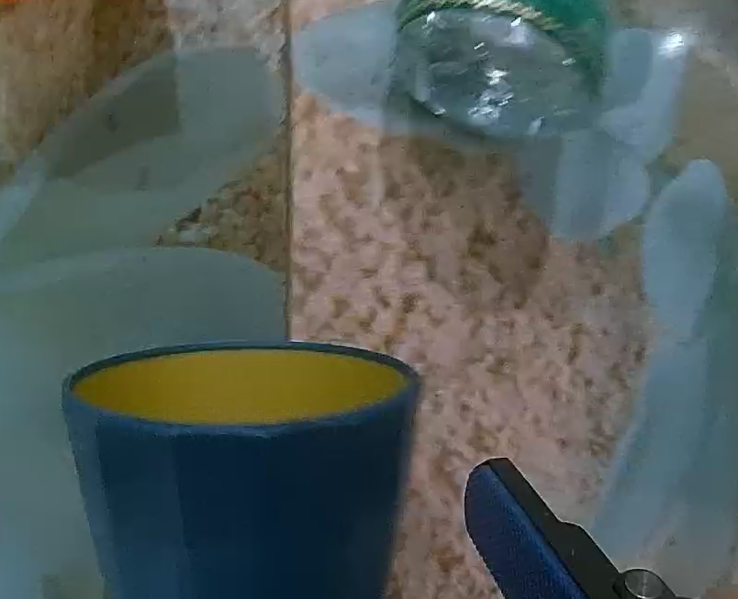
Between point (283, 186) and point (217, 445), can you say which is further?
point (283, 186)

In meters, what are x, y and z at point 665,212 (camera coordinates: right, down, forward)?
(0.133, -0.037, 0.222)

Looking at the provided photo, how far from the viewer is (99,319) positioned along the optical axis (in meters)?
0.143

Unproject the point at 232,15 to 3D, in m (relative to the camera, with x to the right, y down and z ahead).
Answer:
(-0.039, -0.090, 0.158)

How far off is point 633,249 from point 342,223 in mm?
126

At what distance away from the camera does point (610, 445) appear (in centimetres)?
20.8

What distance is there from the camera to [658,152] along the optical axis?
22.2 centimetres

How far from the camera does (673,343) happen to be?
222 mm

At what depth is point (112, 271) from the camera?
5.68 inches

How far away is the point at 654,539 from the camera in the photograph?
0.728 feet

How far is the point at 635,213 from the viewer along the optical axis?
0.703 ft

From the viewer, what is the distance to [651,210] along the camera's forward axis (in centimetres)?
21.8

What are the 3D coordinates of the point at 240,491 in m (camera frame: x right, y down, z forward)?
(-0.019, 0.030, 0.083)

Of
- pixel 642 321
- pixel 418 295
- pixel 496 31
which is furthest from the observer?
pixel 642 321

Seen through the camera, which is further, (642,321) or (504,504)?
(642,321)

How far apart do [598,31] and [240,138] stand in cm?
10.7

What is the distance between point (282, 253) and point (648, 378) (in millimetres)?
161

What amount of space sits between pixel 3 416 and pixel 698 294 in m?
0.276

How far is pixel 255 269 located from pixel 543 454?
0.403 feet

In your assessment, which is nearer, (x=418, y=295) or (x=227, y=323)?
(x=227, y=323)

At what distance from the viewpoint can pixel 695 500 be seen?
233 millimetres

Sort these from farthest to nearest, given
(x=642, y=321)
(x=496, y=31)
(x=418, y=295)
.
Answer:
1. (x=642, y=321)
2. (x=418, y=295)
3. (x=496, y=31)

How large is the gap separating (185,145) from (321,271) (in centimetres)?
5.4
